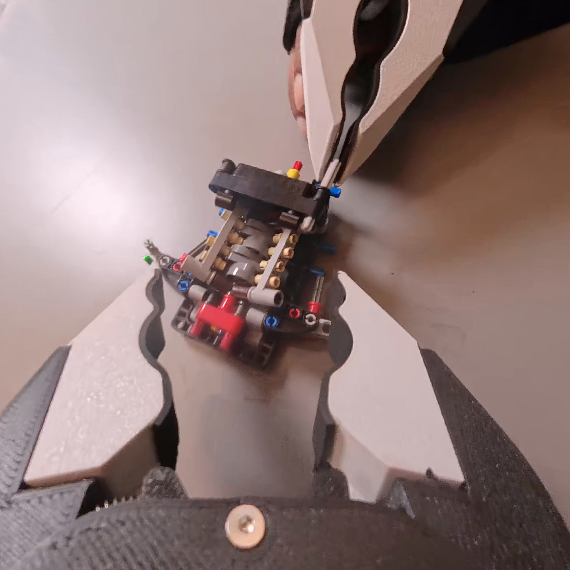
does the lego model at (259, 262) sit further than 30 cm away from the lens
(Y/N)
N
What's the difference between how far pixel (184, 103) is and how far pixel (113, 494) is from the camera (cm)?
about 18.2 cm
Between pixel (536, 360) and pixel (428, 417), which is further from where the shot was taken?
pixel (536, 360)
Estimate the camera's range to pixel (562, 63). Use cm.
about 23.5 cm
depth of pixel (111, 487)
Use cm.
about 5.7 cm
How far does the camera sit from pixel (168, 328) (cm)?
about 17.9 cm
